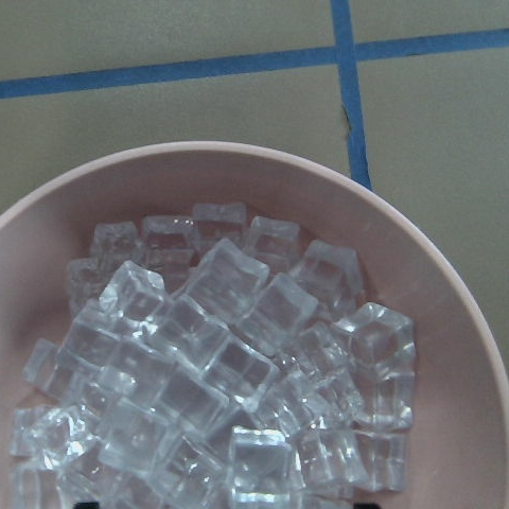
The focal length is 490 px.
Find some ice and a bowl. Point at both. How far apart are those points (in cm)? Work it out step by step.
Ice: pixel (283, 308), depth ≈ 19.9 cm
Bowl: pixel (1, 299), depth ≈ 19.2 cm
Offset across the image ≈ 11.2 cm
Depth offset = 19.9 - 19.2 = 0.7 cm
Distance = sqrt(offset across the image^2 + depth offset^2) = sqrt(11.2^2 + 0.7^2) = 11.2 cm
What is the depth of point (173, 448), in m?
0.194
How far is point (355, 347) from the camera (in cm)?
19.9
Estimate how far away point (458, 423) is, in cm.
17.6
